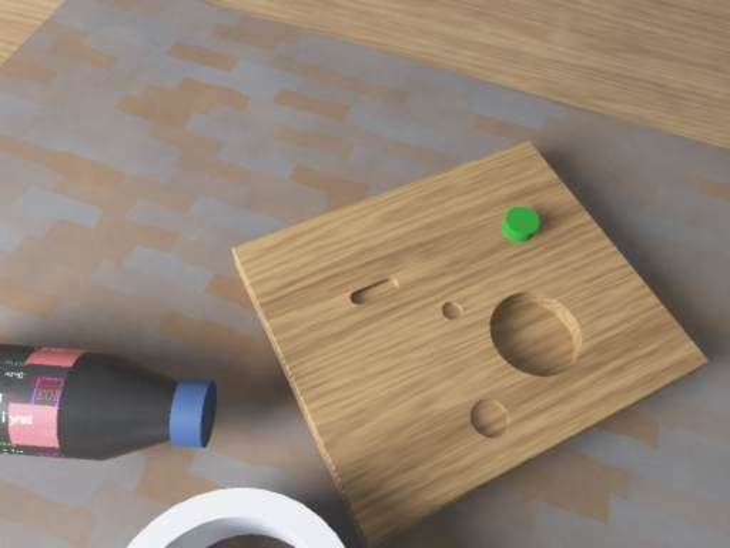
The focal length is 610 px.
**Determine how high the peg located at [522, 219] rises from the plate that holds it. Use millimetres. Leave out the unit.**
8

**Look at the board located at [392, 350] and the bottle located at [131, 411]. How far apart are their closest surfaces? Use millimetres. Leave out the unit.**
33

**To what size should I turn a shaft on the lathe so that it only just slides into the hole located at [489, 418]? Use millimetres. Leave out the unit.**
19

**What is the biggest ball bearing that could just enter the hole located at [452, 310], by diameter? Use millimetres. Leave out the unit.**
11

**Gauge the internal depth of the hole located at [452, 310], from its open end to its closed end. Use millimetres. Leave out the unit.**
3

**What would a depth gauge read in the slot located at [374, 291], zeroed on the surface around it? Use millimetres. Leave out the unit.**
5

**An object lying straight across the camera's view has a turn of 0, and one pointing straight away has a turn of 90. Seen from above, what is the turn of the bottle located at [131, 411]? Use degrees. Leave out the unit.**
4

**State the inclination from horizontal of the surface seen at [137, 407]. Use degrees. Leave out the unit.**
26

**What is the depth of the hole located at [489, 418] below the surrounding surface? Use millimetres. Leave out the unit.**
4

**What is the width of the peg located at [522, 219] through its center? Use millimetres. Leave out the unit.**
19

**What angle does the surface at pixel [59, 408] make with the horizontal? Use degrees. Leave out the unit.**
23

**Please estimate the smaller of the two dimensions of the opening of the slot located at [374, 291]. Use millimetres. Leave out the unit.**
8

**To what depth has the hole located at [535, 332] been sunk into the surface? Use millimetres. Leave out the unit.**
11

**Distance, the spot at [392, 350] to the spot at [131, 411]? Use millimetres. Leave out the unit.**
122

